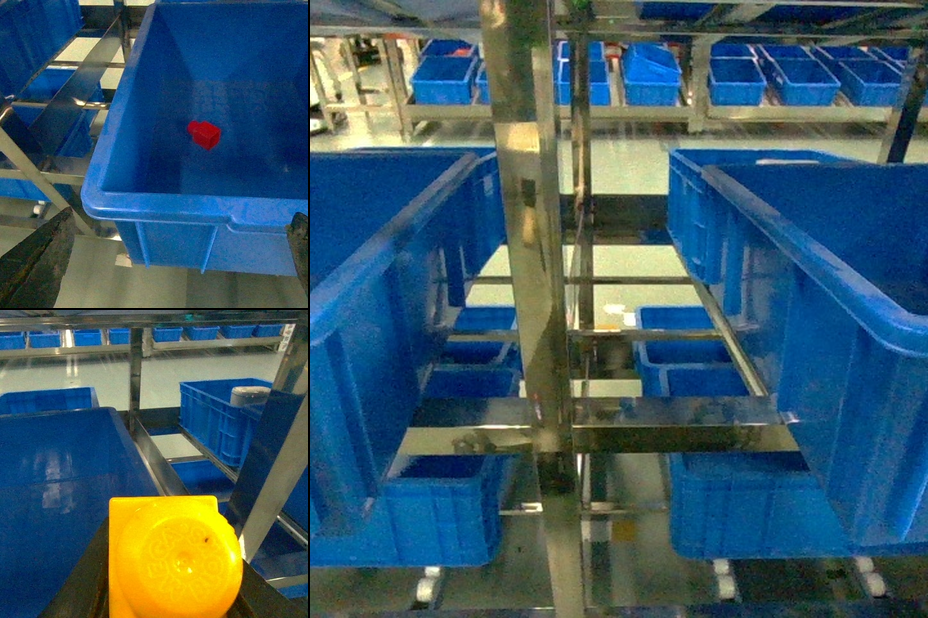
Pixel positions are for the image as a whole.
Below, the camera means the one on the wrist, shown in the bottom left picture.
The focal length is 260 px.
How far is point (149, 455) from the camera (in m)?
0.790
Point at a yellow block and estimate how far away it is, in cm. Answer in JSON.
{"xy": [174, 561], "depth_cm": 6.1}
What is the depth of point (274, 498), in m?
0.258
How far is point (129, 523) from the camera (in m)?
0.071
